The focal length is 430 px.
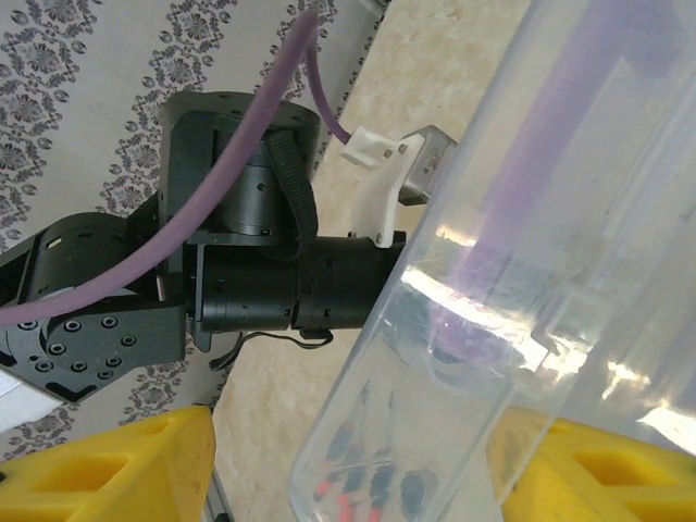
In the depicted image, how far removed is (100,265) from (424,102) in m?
0.384

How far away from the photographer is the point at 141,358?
0.199 m

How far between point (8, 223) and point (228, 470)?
41.8cm

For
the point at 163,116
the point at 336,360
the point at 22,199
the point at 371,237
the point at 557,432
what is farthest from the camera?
the point at 22,199

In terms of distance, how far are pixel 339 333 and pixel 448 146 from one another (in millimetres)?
271

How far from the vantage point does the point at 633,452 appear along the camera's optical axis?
69 mm

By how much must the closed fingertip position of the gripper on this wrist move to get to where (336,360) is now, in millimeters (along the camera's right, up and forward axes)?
(-13, -68, 374)

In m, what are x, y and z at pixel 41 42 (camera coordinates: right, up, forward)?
(-0.340, 0.247, 0.470)

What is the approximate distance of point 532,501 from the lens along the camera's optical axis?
7.2 cm

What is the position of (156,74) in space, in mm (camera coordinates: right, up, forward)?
(-243, 242, 536)

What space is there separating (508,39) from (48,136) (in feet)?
1.705

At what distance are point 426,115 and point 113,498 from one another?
461mm

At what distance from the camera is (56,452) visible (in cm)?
6.9

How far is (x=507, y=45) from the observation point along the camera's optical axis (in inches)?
15.65

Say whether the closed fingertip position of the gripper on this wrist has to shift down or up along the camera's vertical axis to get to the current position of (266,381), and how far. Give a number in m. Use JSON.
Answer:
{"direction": "down", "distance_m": 0.117}

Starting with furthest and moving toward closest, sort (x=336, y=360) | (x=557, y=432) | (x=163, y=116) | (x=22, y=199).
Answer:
(x=22, y=199) > (x=336, y=360) > (x=163, y=116) > (x=557, y=432)

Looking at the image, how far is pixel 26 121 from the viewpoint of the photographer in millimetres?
486

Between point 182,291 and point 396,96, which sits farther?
point 396,96

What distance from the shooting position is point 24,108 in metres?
0.482

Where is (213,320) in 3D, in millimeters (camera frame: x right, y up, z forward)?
(-68, -28, 217)

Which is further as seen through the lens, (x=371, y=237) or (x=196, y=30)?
(x=196, y=30)

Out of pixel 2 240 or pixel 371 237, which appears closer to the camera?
pixel 371 237

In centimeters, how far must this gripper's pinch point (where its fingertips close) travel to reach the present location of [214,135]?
13.7

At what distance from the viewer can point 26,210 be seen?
515 mm

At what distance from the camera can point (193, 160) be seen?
0.586 ft

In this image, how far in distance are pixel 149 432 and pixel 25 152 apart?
0.565 meters

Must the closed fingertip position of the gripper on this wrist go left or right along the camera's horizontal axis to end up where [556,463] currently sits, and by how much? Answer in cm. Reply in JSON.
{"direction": "right", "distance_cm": 3.2}
